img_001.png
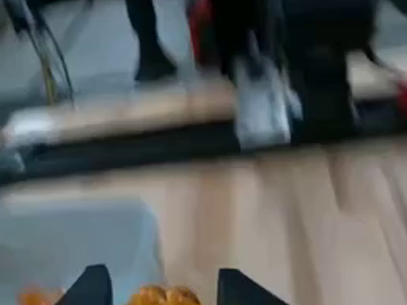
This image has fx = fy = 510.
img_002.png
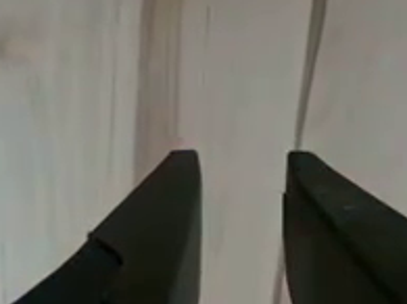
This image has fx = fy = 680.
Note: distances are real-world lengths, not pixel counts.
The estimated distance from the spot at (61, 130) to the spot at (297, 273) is 9.7 cm.
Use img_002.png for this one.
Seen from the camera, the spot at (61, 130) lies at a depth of 17.7 cm.
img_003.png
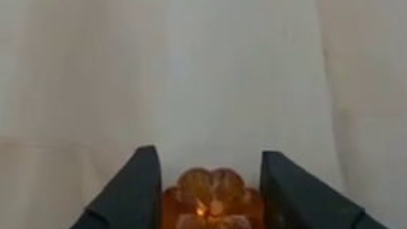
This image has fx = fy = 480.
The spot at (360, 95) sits 12.7 cm from the camera.
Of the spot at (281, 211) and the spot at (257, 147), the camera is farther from the spot at (257, 147).
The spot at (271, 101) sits 12.3 cm from the camera.
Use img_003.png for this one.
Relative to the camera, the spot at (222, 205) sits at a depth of 9.8 cm.
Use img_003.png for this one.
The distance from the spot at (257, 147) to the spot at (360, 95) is 3.2 cm.
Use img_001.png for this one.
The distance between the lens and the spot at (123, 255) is 39.0 cm.
